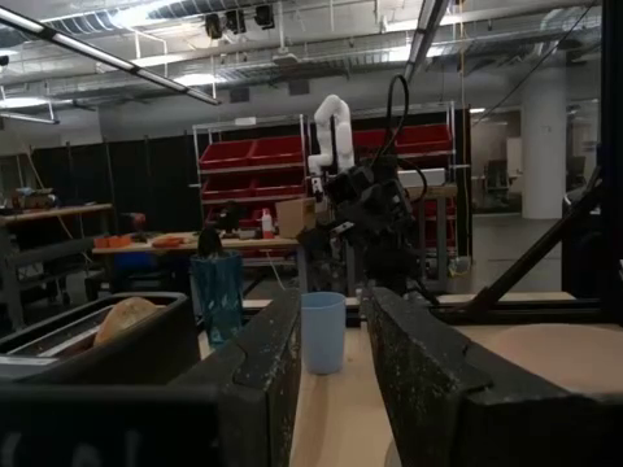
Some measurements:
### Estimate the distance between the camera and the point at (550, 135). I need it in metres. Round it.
4.7

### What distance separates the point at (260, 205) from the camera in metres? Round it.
3.5

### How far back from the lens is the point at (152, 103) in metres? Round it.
4.9

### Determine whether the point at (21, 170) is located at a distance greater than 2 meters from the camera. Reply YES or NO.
YES

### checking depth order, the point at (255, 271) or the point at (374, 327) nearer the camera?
point at (374, 327)

